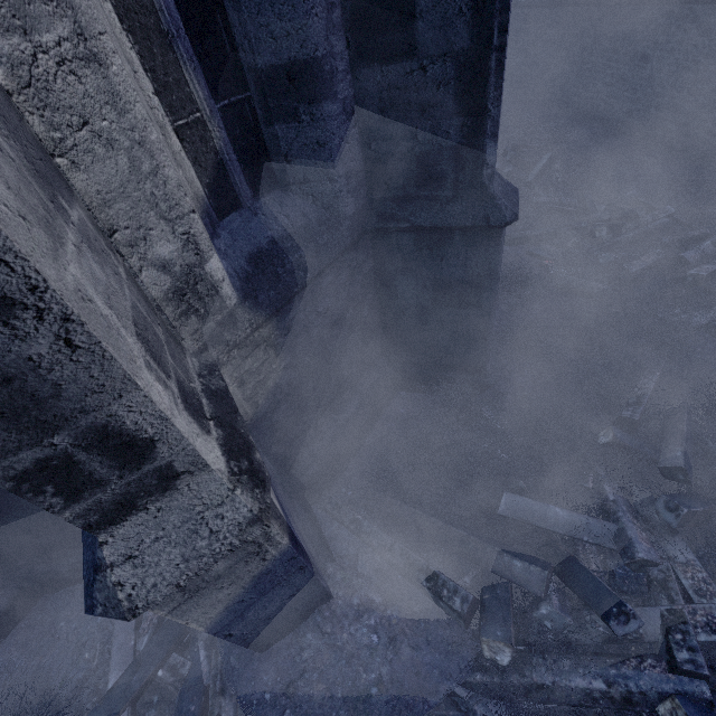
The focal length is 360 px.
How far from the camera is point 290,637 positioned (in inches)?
108

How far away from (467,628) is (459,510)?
0.93 meters

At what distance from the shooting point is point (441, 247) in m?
3.44

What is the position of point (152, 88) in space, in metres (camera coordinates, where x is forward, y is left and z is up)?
(2.06, 1.18, 1.55)

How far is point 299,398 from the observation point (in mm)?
3463

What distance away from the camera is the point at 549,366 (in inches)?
185

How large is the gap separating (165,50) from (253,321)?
1.66 m

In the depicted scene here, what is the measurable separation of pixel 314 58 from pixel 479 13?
1.11 m

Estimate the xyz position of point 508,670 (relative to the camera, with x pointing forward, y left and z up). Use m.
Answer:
(2.60, -1.09, -2.27)

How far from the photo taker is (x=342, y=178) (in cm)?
303

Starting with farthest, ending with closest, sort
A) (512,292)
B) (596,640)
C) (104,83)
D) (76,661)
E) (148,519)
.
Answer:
(512,292), (76,661), (596,640), (104,83), (148,519)

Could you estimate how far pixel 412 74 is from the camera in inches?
104

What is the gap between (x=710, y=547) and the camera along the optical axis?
112 inches

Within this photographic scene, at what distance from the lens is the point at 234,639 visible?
89.0 inches

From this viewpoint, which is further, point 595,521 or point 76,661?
point 76,661

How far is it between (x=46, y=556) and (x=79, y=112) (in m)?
4.04

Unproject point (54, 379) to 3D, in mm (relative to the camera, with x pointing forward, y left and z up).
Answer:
(1005, 853, -61)

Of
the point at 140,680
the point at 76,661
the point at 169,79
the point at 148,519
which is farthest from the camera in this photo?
the point at 76,661

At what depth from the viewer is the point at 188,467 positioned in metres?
1.46

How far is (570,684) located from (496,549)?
87cm

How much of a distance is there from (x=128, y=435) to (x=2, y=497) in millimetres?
2528

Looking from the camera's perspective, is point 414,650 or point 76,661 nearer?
point 414,650
